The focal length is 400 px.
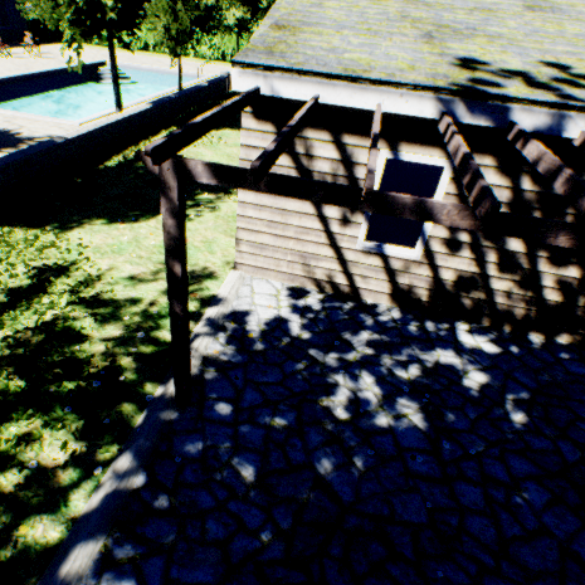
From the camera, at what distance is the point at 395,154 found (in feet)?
19.6

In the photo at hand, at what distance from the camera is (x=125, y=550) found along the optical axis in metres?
3.49

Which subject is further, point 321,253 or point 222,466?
point 321,253

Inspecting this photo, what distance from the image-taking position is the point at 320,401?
17.3 feet

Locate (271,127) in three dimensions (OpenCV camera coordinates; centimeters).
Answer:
(-34, -242, 607)

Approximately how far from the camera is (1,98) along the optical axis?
19416 millimetres

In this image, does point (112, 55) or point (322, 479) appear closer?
point (322, 479)

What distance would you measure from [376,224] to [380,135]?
4.38 m

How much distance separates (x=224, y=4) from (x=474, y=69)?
23892mm

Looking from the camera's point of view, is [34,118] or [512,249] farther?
[34,118]

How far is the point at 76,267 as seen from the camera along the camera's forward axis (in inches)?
278

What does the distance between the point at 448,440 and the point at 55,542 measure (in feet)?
14.5

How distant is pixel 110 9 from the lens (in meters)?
11.8

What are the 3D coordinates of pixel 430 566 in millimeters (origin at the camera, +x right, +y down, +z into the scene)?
(1298, 2613, 3813)

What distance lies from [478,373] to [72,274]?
6.85 meters

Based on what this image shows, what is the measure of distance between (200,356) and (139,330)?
1.12 metres

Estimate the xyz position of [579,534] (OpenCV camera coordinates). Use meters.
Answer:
(2.96, 2.53, 4.32)

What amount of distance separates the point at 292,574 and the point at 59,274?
5.97 meters

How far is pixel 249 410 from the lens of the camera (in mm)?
4994

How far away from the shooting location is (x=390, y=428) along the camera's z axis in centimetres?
509

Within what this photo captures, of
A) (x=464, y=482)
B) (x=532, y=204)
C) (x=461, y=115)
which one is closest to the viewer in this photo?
(x=464, y=482)

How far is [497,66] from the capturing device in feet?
19.4

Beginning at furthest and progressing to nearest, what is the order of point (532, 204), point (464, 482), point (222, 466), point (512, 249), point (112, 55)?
point (112, 55) > point (512, 249) > point (532, 204) > point (464, 482) > point (222, 466)
